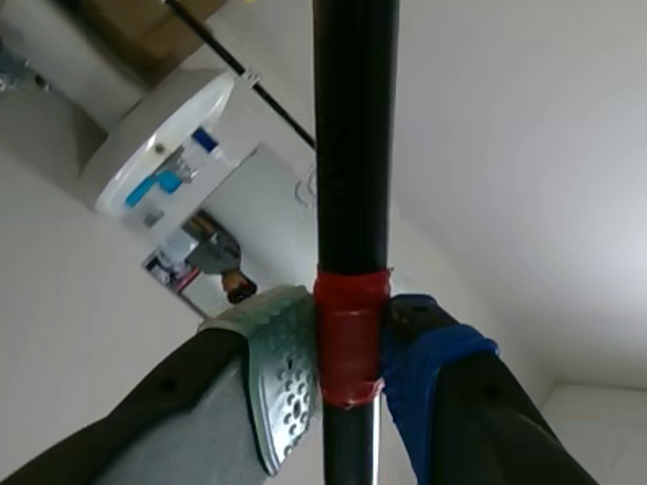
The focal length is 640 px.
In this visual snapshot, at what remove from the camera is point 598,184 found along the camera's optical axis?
1637 mm

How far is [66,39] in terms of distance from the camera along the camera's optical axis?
193.6cm

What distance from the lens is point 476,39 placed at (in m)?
1.579

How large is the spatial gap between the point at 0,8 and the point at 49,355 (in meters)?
1.025

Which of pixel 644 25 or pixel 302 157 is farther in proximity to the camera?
pixel 302 157

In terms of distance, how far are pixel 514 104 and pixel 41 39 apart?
1313mm

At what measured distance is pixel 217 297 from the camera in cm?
235.8

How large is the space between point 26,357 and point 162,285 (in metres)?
0.469

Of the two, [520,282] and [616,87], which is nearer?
[616,87]

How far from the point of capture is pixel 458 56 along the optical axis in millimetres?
1667

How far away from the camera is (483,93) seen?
5.598 feet

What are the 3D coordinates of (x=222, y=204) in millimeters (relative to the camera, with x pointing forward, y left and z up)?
(2412, 361, 135)

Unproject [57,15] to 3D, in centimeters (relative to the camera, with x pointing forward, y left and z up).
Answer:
(192.7, 73.0, 62.8)

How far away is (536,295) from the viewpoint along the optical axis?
2.299 metres

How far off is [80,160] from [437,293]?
4.552 feet

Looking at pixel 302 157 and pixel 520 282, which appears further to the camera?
pixel 302 157

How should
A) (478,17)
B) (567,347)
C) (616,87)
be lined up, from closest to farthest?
1. (616,87)
2. (478,17)
3. (567,347)

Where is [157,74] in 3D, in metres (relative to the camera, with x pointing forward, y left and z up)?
(2.249, 0.543, 0.555)

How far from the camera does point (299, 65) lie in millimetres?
2268

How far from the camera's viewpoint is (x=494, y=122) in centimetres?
175.8

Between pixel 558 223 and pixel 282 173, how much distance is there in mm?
1086

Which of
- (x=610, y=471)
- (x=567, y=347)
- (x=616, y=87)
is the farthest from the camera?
(x=567, y=347)

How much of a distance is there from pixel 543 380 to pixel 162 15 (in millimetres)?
2073
